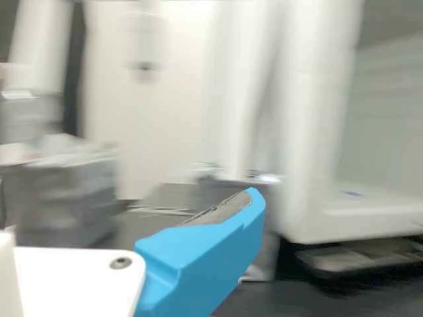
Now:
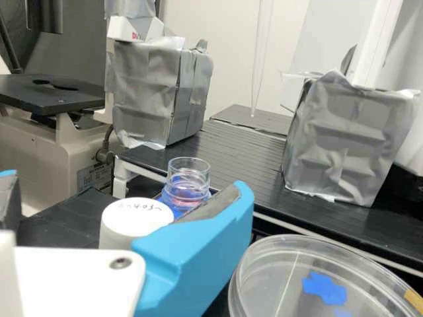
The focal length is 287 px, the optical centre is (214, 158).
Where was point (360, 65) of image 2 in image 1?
[226, 162]
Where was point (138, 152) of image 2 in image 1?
hidden
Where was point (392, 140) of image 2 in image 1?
[268, 219]
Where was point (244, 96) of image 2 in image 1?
[176, 169]
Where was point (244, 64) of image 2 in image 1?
[170, 141]
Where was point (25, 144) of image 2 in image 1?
out of view
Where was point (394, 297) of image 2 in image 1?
out of view
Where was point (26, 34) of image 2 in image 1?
out of view
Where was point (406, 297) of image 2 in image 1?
out of view
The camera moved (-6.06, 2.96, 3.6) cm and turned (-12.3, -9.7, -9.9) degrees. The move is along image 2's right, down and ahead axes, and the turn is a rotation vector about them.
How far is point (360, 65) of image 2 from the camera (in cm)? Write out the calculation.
Match in image 1: (226, 162)
Lens distortion: small
Without the rotation = (226, 162) rotated by (12.3, 9.7, 9.9) degrees = (281, 106)
Shift in x = 281 - 360 = -79 px
Pixels from centre = 281 - 214 = 67 px
Depth = (focal length × move right - pixels from centre × move ahead) / shift = (287 × (-6.06) - 67 × 3.6) / (-79) = (-1739.22 - 241.2) / (-79) = -1980.42 / (-79) = 25.1 cm
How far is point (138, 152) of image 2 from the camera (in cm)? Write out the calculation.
Match in image 1: hidden, so can't triangulate
Estimated depth ≈ 32.9 cm
